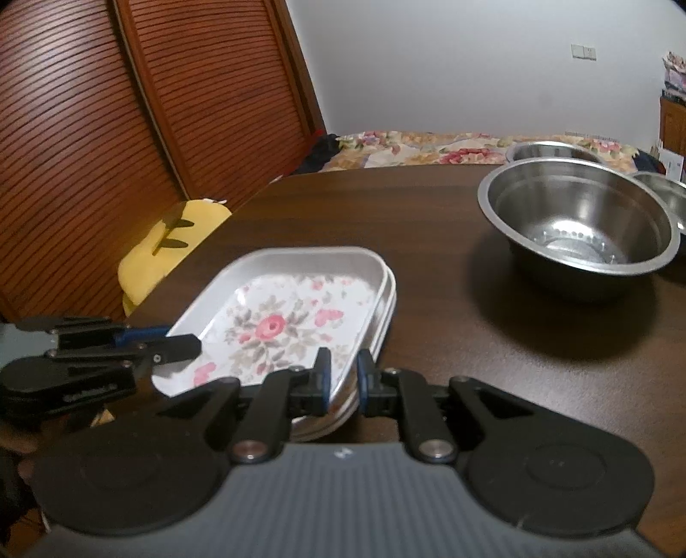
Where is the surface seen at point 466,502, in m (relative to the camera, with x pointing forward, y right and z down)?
(0.042, 0.020, 0.037)

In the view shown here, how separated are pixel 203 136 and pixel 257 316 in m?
0.91

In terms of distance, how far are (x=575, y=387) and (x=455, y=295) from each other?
11.3 centimetres

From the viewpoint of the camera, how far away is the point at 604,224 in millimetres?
217

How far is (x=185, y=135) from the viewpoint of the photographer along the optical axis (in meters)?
0.80

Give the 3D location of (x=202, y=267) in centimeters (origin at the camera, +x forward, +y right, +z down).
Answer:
(37.4, -18.1, -2.0)

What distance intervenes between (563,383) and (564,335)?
0.04m

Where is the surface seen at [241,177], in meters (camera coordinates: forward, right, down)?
(1.040, -0.367, -0.371)

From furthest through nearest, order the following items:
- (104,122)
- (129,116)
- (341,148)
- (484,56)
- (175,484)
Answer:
(484,56)
(341,148)
(129,116)
(104,122)
(175,484)

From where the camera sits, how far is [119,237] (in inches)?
27.37

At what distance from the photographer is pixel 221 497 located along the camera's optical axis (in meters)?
0.04

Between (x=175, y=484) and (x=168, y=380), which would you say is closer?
(x=175, y=484)

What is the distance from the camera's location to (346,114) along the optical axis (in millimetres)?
2121

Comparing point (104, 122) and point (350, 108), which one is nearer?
point (104, 122)

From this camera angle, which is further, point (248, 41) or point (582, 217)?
point (248, 41)

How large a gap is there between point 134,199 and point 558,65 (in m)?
2.20

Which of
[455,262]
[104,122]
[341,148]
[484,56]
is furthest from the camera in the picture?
[484,56]

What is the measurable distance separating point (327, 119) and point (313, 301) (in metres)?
2.38

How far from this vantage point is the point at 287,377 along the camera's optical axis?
9.6cm

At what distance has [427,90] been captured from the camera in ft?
5.76

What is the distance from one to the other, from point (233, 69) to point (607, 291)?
1210 mm

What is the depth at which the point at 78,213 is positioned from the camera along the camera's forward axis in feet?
1.89

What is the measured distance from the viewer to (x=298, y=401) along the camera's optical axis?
91 millimetres
